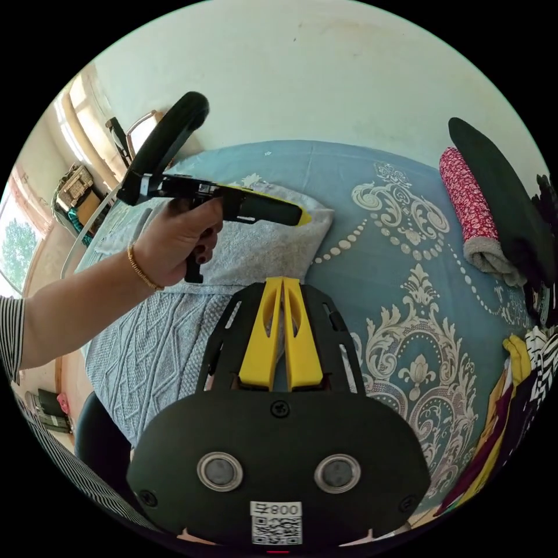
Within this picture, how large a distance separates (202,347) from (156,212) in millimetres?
401

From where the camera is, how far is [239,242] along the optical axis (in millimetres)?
251

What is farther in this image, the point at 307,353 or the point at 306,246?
the point at 306,246

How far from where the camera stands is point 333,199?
281mm

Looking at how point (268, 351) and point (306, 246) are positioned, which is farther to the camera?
point (306, 246)

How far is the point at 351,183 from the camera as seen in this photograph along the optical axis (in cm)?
29.8

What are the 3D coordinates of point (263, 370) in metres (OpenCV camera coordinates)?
(-0.007, 0.036, 0.061)

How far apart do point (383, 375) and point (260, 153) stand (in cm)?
61.7

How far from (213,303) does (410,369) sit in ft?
0.888

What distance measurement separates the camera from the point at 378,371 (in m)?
0.153

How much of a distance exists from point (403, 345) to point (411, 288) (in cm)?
8.1

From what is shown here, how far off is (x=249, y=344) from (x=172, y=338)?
0.201m

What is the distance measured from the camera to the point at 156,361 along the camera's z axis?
0.612ft

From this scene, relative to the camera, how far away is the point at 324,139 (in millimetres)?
406

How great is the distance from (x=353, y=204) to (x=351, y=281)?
0.163m

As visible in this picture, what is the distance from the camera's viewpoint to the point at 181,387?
6.57 inches

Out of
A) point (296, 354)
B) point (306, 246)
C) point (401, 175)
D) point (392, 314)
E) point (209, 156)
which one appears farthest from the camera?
point (209, 156)

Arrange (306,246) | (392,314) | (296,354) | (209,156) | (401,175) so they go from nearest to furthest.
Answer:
(296,354) < (392,314) < (306,246) < (401,175) < (209,156)

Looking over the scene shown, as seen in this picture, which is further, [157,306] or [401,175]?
[401,175]

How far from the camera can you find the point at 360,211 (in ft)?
0.854

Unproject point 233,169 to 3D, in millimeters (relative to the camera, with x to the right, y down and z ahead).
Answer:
(-137, -332, 398)

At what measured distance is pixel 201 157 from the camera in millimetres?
519

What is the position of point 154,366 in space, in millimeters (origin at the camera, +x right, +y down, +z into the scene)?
(-193, 126, 184)
